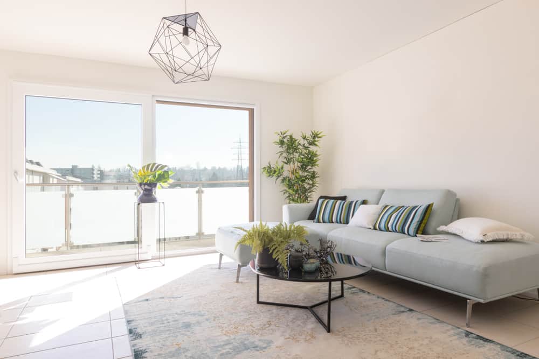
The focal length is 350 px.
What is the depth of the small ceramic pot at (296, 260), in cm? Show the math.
Opposite edges: (295, 252), (295, 269)
True size ≈ 12.2 cm
Size in pixels = 269 - 252 = 17 px
Distance from the camera = focal length × true size / size in pixels = 350 × 12.2 / 17 = 251.2 cm
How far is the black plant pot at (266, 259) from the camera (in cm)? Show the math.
Opposite edges: (256, 262), (277, 262)
True size ≈ 16.3 cm
Size in pixels = 277 - 256 = 21 px
Distance from the camera = focal length × true size / size in pixels = 350 × 16.3 / 21 = 271.7 cm
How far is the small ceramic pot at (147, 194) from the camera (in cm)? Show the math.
Opposite edges: (137, 199), (157, 199)
True size ≈ 24.7 cm
Size in pixels = 157 - 137 = 20 px
Distance from the camera = focal length × true size / size in pixels = 350 × 24.7 / 20 = 432.2 cm
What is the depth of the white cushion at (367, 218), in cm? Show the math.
Opposite edges: (348, 225), (382, 205)
True size ≈ 42.9 cm
Size in pixels = √((382 - 348)² + (225 - 205)²) = 39 px
Distance from the camera = focal length × true size / size in pixels = 350 × 42.9 / 39 = 385.0 cm
